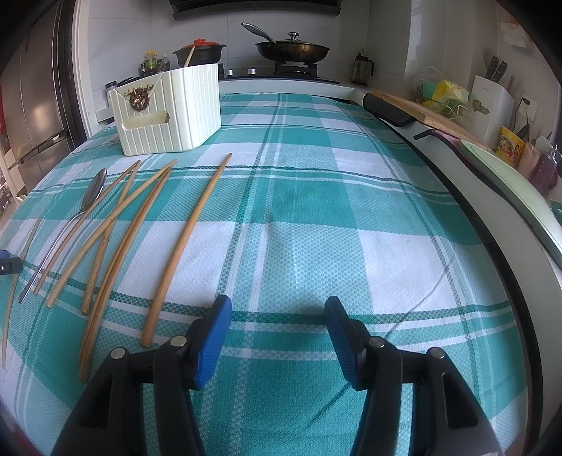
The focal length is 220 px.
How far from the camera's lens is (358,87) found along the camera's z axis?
634mm

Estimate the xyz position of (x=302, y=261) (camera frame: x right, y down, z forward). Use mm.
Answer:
(17, 13, 148)

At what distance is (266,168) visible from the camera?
0.24 meters

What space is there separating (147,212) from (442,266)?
0.27 metres

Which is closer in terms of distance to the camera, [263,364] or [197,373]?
[197,373]

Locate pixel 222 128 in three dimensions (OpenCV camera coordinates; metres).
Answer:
(-0.097, -0.202, 0.339)

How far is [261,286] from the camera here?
0.14m

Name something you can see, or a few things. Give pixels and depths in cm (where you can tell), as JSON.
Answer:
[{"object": "red lid", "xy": [201, 42]}, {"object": "tabletop", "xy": [351, 218], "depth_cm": 18.1}, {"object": "frying pan", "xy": [292, 51]}]

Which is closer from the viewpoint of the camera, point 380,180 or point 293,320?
point 293,320

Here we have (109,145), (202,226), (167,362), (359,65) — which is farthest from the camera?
(359,65)

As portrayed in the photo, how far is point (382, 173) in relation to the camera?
0.24 meters

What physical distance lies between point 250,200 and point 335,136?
0.22m

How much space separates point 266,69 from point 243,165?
3.651ft

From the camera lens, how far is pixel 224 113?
0.42 metres

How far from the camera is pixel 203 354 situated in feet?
0.23

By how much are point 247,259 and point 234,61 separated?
127.8 centimetres

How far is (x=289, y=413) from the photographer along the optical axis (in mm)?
83

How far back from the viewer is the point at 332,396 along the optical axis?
0.290 ft
